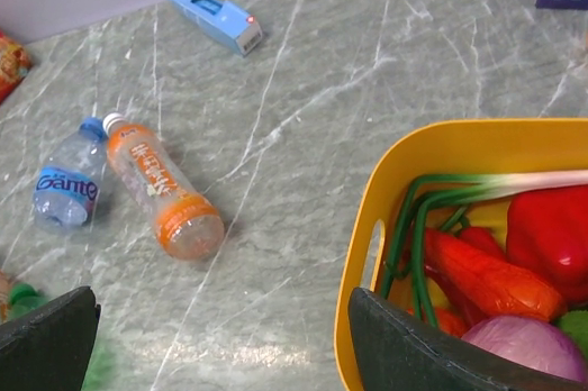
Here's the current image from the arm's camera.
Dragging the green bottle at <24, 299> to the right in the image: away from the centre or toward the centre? toward the centre
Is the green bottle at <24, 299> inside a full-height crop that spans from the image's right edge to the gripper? no
